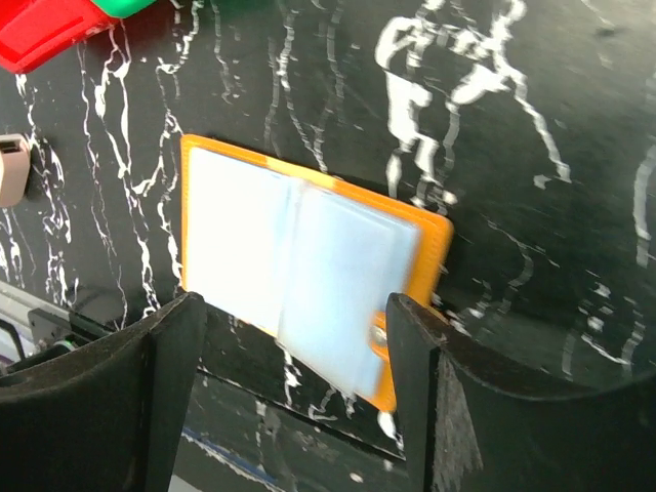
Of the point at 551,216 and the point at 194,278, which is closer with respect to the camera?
the point at 551,216

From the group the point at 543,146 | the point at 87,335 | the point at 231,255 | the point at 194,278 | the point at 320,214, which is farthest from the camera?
the point at 87,335

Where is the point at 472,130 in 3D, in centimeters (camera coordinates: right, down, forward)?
(5.6, -4.5, 17.5)

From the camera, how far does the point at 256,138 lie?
233 millimetres

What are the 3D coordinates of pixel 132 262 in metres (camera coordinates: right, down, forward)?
(-0.146, 0.013, 0.328)

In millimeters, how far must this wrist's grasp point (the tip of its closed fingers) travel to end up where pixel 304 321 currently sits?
87

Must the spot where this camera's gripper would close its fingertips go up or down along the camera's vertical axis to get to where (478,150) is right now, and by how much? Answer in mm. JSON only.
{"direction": "up", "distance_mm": 57}

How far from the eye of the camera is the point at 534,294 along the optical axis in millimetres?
179

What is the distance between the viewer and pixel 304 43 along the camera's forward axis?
203mm

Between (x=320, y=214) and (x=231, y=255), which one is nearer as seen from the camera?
(x=320, y=214)

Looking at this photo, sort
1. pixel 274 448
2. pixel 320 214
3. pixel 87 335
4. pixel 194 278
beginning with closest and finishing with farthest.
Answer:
pixel 320 214, pixel 194 278, pixel 274 448, pixel 87 335

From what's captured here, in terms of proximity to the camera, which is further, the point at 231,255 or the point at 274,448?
the point at 274,448

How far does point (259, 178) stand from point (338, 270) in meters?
0.062

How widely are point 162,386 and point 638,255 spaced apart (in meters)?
0.160

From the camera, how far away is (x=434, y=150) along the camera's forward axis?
0.607 feet

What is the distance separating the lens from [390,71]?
0.610 ft

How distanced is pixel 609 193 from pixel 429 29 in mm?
89

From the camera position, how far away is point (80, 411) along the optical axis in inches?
2.70

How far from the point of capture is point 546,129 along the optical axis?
0.161 meters

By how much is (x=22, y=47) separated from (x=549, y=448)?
1.104 feet

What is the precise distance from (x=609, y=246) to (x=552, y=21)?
81mm

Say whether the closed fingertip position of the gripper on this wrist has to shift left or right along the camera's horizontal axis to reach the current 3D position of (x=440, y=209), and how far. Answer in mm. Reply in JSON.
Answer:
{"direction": "right", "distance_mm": 60}

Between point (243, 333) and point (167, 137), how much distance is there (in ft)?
0.428

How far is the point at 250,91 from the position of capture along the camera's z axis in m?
0.227

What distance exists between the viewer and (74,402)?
0.067 m

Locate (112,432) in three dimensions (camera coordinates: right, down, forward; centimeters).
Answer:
(-4.0, 3.4, 8.0)

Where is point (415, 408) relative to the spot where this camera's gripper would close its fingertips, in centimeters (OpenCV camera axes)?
(3.4, 2.1, -4.0)
